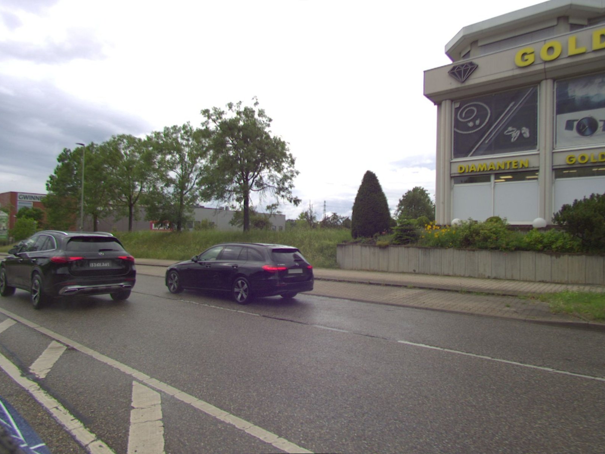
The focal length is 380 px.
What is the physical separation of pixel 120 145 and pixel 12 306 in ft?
130

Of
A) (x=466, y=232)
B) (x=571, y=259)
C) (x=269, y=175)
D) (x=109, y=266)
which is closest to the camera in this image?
(x=109, y=266)

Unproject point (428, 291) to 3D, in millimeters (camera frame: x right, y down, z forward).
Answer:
(3746, 1874, 11181)

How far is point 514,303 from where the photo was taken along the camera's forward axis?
9.25 meters

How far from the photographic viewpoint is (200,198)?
27.1 metres

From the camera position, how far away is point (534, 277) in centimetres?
1374

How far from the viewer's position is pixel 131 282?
7.28 meters

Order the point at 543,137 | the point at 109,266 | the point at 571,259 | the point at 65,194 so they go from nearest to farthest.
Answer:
the point at 109,266, the point at 571,259, the point at 543,137, the point at 65,194

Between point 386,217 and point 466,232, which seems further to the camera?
point 386,217

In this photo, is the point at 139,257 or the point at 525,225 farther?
the point at 525,225

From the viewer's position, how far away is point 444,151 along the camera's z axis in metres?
21.3

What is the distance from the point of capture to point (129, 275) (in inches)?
287

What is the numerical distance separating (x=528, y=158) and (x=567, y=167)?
1746 millimetres

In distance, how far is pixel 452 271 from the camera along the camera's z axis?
15649mm

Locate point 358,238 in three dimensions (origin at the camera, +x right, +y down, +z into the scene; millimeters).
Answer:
(2995, 580, 20222)

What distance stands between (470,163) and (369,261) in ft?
26.7

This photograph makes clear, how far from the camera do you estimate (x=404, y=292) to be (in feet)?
36.7

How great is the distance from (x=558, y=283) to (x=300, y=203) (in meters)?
16.3

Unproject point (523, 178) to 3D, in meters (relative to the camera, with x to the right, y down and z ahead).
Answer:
(12.69, -2.71, 21.53)

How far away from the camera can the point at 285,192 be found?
2687 cm

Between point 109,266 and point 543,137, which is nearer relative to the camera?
point 109,266

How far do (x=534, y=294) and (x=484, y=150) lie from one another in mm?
12119

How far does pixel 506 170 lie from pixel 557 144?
241 cm
